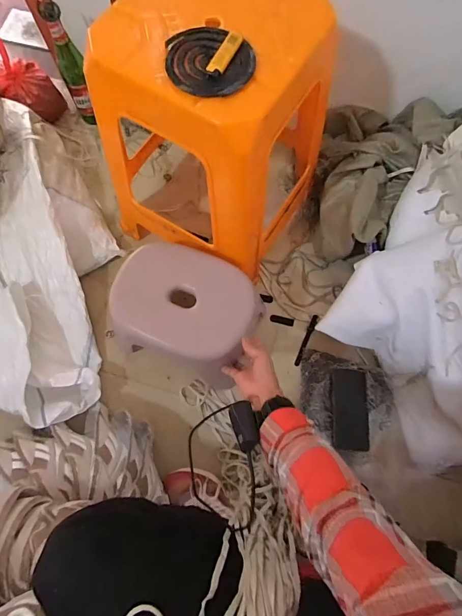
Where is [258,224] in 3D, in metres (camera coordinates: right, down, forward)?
(0.051, -0.157, 0.699)

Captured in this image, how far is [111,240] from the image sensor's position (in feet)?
3.016

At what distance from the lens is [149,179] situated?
1.011 metres

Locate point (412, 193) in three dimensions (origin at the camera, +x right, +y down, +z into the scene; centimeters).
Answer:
(38.9, -24.4, 79.5)

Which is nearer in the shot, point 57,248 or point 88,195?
point 57,248

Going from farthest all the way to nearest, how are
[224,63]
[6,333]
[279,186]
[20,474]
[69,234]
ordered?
[279,186], [69,234], [6,333], [20,474], [224,63]

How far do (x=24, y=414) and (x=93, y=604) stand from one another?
16.95 inches

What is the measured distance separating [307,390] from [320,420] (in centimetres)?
6.7

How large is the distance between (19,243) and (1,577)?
62.3 cm

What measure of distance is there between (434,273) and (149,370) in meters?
0.624

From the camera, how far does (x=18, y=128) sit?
36.06 inches

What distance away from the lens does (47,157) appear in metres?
0.974

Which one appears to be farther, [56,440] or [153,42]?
[56,440]

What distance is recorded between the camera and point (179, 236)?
0.791 m

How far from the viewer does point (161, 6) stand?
546mm

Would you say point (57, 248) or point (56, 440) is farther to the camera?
point (57, 248)

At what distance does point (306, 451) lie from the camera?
45.3 centimetres

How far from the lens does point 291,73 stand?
0.492 meters

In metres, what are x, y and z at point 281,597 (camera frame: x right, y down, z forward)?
(0.056, 0.320, 0.411)

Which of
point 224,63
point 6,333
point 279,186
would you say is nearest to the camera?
point 224,63

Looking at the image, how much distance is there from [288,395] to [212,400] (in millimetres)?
173

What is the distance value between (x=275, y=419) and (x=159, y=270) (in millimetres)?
364

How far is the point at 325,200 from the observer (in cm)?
83.0
